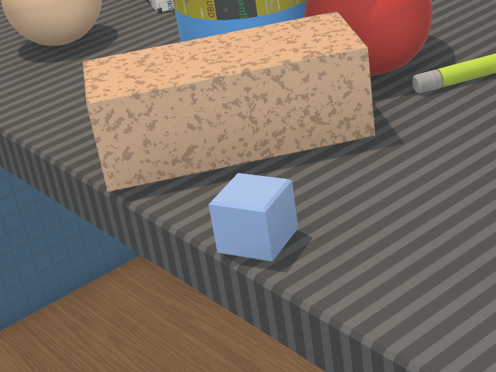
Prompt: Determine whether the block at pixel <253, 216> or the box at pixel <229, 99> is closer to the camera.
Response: the block

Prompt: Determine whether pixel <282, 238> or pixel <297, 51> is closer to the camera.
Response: pixel <282, 238>

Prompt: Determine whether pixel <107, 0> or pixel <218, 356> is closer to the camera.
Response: pixel <107, 0>

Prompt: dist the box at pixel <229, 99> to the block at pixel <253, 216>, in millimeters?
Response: 88 mm

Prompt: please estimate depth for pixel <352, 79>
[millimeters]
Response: 471 mm

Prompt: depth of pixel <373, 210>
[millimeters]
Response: 428 mm

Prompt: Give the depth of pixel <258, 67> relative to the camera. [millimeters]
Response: 461 mm

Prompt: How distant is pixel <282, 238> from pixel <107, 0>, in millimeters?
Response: 390 mm

